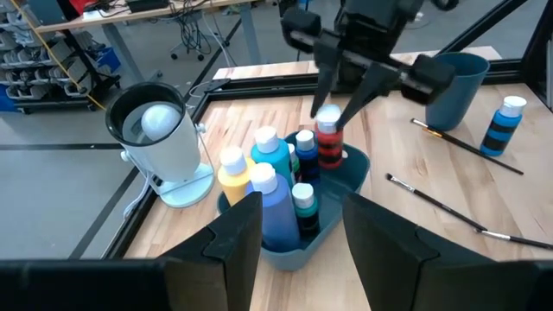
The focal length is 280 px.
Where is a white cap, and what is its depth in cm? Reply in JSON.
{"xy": [262, 172], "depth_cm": 29.9}
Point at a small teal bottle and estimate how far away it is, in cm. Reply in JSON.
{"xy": [507, 117], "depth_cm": 40.4}
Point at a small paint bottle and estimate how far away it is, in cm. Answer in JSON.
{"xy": [329, 135], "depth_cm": 32.5}
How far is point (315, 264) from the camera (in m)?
0.384
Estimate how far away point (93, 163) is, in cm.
208.2
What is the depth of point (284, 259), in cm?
33.4
